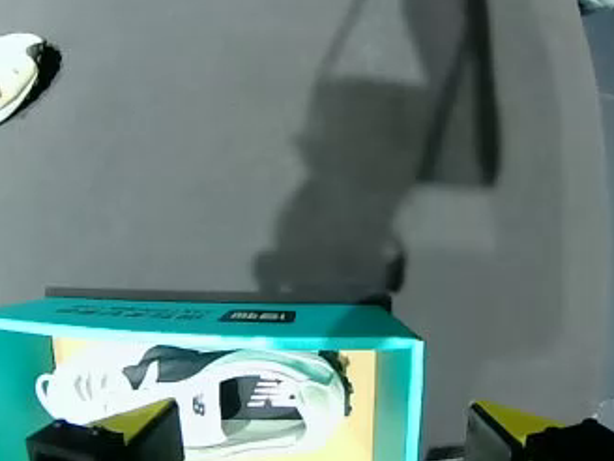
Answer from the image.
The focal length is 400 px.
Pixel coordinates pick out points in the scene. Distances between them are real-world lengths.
### Kindly provide the distance between the point at column 309, row 197 and the point at column 143, row 74.
23.2 cm

### Quick one: the point at column 379, row 111 or the point at column 291, row 349, which is farther out from the camera?
the point at column 379, row 111

### Please give distance of the point at column 225, row 75 from the point at column 379, row 111.
16.0 cm

### For this image, determine the depth of the point at column 255, row 60.
38.2 cm

### Estimate the camera's range to the point at column 143, row 74.
38.5 cm

### What's the z-distance of the point at column 225, row 75 from the camera?
38.2 cm

### What's the depth to the point at column 309, row 197?
37.3 cm

### Give me the range from the camera to the point at column 444, row 263.
36.6 cm

